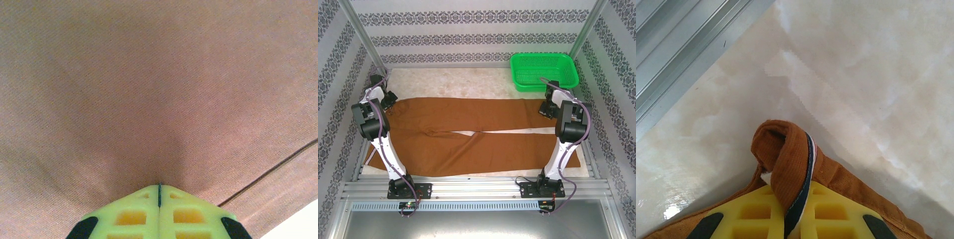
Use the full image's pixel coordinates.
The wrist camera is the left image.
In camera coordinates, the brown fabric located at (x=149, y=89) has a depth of 0.08m.
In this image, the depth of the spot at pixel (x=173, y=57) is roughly 0.08m.
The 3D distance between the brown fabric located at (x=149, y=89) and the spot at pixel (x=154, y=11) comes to 0.03m.
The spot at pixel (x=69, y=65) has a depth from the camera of 0.08m.
